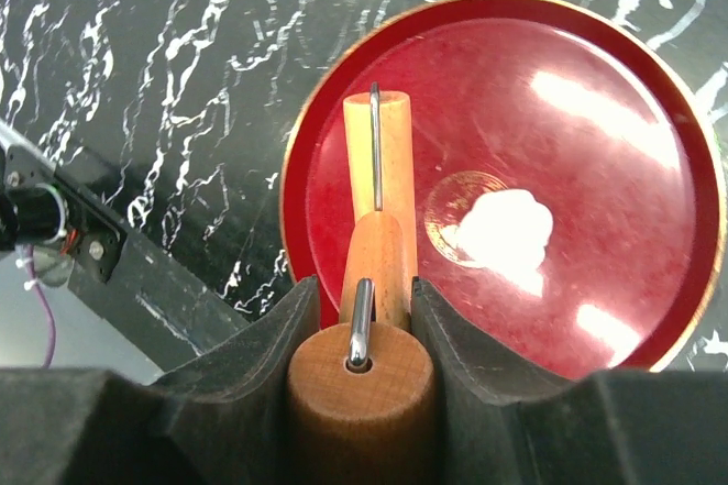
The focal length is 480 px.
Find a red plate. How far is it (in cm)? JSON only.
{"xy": [556, 117], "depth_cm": 31.8}
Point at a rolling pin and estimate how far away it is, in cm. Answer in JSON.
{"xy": [362, 372], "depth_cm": 8.3}
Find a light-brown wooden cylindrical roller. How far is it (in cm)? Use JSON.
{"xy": [395, 100], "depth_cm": 20.8}
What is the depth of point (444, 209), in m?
0.358
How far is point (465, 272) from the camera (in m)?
0.358
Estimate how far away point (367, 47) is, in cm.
34.8
